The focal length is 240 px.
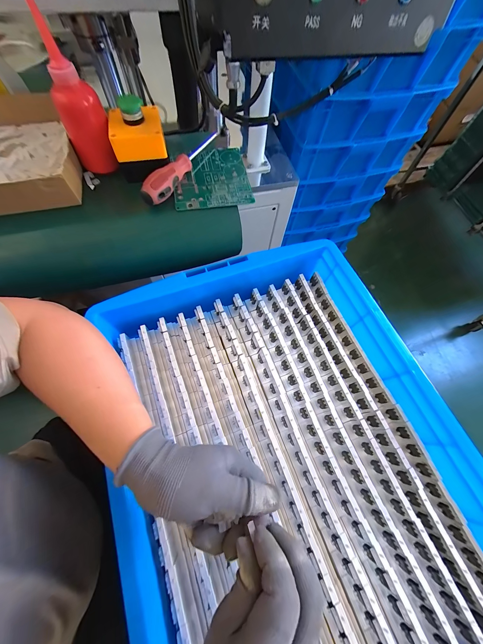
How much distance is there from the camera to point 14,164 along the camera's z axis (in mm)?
376

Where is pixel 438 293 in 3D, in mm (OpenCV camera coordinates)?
(1282, -185, 1538)

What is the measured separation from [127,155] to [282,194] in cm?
36.4

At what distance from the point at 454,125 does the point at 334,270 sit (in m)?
2.575

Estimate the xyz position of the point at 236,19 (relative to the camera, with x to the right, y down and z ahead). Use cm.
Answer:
(-0.5, -29.3, 22.9)

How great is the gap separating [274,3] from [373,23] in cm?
11.4

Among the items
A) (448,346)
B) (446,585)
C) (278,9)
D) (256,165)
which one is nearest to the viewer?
(278,9)

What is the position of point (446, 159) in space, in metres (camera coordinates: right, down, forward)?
(1.235, -0.975, 1.423)

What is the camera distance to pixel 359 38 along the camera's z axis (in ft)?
0.840

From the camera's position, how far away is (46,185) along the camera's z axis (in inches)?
12.41

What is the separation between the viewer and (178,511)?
19.1cm

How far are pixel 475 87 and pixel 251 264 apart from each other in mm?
2564

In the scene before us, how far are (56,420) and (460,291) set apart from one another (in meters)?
2.077

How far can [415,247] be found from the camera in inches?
57.64

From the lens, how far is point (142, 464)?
20.8 centimetres

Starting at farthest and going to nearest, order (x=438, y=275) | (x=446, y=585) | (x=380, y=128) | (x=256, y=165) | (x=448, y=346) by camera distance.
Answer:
(x=438, y=275), (x=448, y=346), (x=380, y=128), (x=256, y=165), (x=446, y=585)

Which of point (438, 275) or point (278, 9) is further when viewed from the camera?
point (438, 275)

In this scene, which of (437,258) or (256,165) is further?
(437,258)

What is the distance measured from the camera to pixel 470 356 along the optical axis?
1.322 metres

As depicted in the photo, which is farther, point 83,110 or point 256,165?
point 256,165

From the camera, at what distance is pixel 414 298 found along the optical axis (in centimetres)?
159.4

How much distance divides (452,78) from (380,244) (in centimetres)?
115.8

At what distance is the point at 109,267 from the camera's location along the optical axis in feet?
1.218
